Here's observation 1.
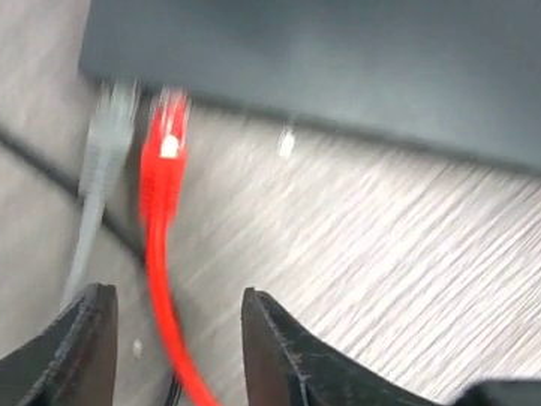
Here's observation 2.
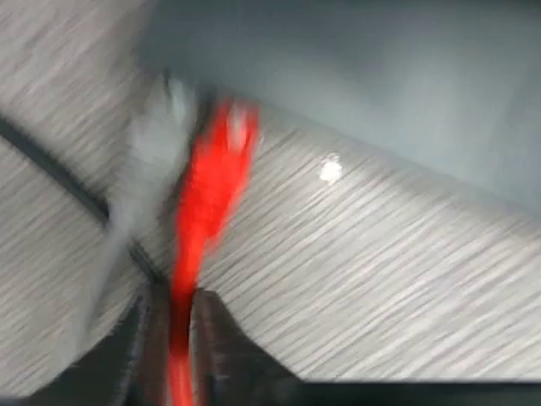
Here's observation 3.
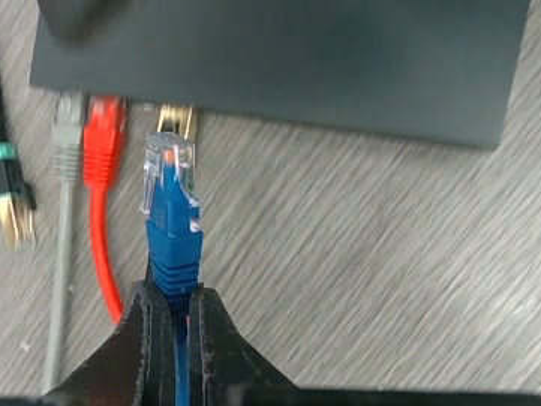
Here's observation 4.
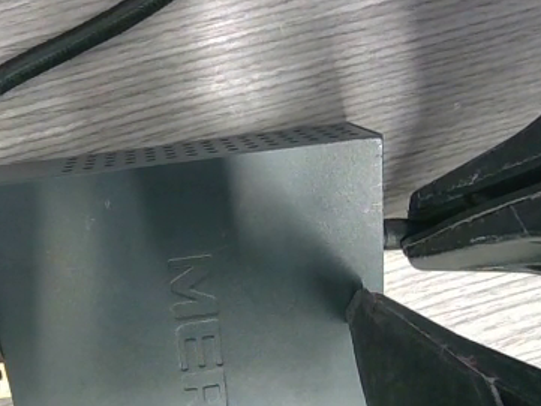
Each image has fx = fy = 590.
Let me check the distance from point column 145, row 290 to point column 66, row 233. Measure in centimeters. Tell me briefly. The distance is about 2.4 cm.
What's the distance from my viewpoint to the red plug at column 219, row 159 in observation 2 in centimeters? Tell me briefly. About 14.2 cm from the camera.
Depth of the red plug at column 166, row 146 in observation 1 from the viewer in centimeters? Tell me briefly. It's about 16.9 cm away.
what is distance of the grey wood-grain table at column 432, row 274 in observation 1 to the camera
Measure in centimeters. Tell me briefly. I'd say 19.7 cm.
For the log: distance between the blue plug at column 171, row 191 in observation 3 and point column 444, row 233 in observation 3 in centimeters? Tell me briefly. Estimated: 10.8 cm.
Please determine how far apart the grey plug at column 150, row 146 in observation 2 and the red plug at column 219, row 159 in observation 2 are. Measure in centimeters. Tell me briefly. About 1.8 cm.
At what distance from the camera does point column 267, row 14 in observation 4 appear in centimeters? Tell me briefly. 15.5 cm or so.
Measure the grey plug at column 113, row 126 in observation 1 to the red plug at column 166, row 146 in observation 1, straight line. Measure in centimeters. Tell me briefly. The distance is about 2.0 cm.
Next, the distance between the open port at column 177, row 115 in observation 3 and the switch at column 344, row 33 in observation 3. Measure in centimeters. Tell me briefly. 6.1 cm
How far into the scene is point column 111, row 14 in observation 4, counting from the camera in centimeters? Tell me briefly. 14.1 cm from the camera.
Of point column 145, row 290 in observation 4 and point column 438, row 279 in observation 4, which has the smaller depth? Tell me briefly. Pretty sure it's point column 145, row 290 in observation 4.
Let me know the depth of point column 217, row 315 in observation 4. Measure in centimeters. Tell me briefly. Close to 14.7 cm.
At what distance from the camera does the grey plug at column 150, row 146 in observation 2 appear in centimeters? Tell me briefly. It's 14.5 cm away.
